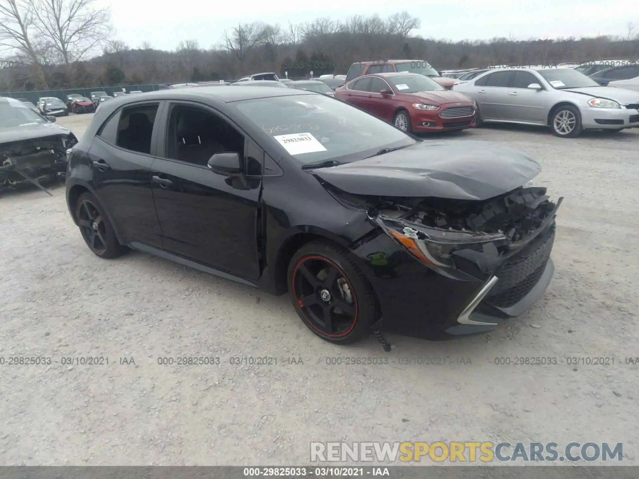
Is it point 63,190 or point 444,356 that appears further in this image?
point 63,190

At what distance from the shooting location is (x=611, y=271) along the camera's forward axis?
3928mm

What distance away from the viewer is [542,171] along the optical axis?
23.8 ft

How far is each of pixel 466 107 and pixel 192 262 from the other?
9044mm

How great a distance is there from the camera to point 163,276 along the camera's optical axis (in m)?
4.52

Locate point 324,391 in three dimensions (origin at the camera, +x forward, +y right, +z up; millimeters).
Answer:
(2814, 31, -913)

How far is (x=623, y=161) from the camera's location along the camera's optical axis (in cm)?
769

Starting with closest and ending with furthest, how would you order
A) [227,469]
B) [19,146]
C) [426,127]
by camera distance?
[227,469], [19,146], [426,127]

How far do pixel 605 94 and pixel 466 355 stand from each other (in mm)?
9597

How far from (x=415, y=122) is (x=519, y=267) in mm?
8735

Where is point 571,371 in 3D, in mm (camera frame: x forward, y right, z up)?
(2809, 1511, -792)

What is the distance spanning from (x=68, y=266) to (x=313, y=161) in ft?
10.4

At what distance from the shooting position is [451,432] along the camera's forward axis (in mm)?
2451

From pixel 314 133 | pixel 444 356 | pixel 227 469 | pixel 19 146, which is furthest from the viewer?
pixel 19 146

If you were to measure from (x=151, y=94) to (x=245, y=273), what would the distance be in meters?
1.94

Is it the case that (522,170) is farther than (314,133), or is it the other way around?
(314,133)

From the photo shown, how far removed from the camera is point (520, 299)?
9.82 ft

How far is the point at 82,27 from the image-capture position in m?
59.5

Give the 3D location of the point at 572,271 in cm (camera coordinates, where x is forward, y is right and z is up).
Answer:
(397, 214, -27)

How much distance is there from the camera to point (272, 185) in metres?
3.24

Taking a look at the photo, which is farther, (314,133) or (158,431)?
(314,133)

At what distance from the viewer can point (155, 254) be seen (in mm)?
4309

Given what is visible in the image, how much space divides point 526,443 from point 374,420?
770 mm
